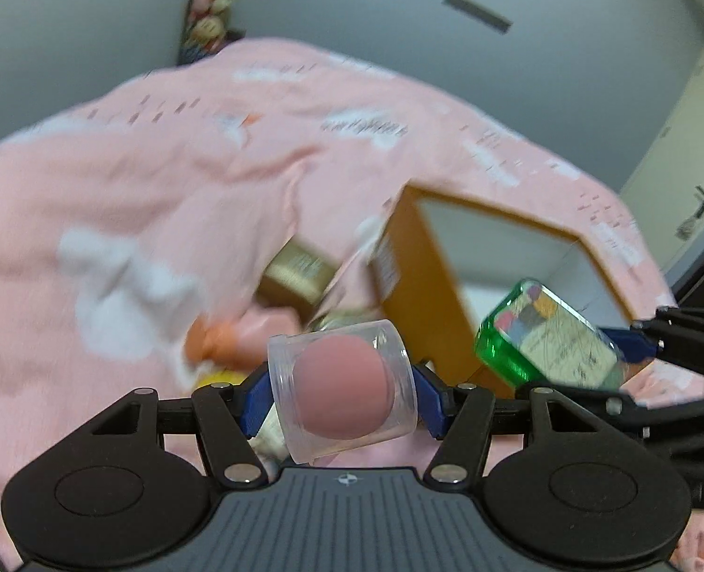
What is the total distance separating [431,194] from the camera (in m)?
0.35

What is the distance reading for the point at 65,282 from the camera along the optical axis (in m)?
0.17

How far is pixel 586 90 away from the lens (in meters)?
1.65

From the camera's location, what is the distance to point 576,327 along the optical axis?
137 millimetres

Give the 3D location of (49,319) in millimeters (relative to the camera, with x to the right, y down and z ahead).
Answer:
(-175, 19, 146)

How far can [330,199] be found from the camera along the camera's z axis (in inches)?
17.34

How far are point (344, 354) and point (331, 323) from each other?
7.24 inches

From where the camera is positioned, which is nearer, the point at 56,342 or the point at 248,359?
the point at 56,342

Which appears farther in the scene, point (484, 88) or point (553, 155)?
point (484, 88)

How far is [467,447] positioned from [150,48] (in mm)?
2078

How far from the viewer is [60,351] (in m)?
0.14

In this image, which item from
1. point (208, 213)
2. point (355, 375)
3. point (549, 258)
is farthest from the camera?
point (549, 258)

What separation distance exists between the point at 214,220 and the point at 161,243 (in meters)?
0.06

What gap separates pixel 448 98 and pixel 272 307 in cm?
121.6

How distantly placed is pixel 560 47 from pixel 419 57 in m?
0.93

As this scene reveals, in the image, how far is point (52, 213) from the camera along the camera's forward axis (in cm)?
17.2

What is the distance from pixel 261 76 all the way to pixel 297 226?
51.4cm

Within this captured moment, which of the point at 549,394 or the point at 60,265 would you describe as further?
the point at 60,265

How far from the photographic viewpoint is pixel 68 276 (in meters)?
0.17

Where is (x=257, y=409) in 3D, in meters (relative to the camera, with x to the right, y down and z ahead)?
(-0.031, 0.041, 0.109)

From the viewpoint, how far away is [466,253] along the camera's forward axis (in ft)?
1.42

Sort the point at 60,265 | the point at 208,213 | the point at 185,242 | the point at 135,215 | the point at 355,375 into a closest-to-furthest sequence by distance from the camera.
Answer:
the point at 355,375, the point at 60,265, the point at 135,215, the point at 185,242, the point at 208,213

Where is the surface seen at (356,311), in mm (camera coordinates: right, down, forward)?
(5, 25, 338)
